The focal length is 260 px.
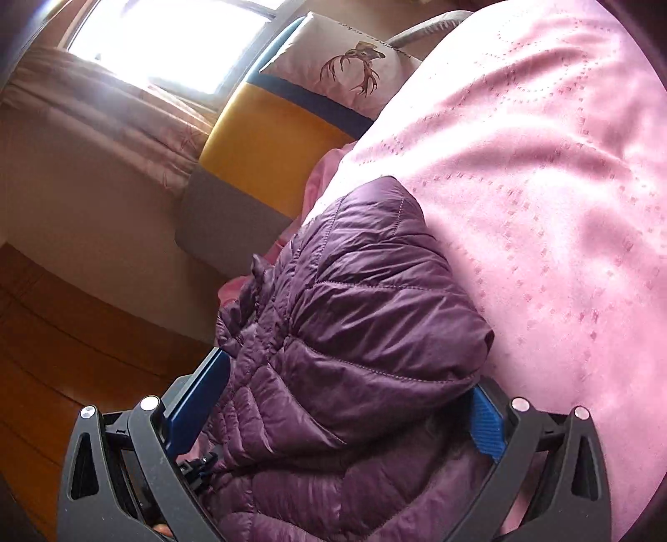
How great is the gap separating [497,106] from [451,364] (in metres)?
0.187

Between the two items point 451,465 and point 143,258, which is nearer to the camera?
point 451,465

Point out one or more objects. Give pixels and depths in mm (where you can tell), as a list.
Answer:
- jacket (358, 316): 120 mm
- wooden floor (62, 333)

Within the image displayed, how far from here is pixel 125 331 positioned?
1.335 m

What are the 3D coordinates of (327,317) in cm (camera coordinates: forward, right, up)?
(13.1, -0.4, -1.9)

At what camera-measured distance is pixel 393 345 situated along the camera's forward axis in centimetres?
10.4

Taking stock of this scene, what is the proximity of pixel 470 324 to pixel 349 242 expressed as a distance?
0.079 metres

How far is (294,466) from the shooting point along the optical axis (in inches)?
5.18

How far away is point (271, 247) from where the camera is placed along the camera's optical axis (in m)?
1.014

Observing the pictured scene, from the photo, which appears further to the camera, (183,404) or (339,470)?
(339,470)

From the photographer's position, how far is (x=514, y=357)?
0.308ft

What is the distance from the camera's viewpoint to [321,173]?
0.823 meters

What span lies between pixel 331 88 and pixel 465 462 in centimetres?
93.4

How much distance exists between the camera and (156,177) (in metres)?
0.953

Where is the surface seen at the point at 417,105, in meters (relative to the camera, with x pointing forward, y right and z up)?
(0.222, 0.090, 0.187)

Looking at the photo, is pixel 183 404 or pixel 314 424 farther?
pixel 314 424

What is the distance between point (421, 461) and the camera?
9.0cm

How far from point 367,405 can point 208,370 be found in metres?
0.068
